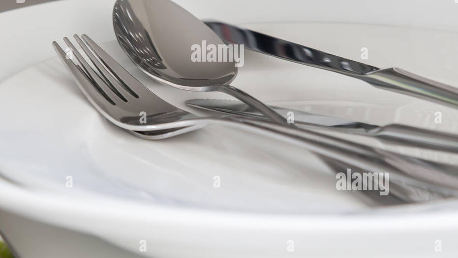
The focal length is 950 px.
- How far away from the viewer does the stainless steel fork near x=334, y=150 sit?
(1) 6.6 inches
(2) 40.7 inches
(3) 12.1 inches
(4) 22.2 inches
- 3
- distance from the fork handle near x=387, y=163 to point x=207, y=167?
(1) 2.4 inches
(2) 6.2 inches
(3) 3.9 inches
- 1
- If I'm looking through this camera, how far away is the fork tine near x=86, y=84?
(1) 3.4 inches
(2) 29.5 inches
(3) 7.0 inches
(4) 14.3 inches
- 4
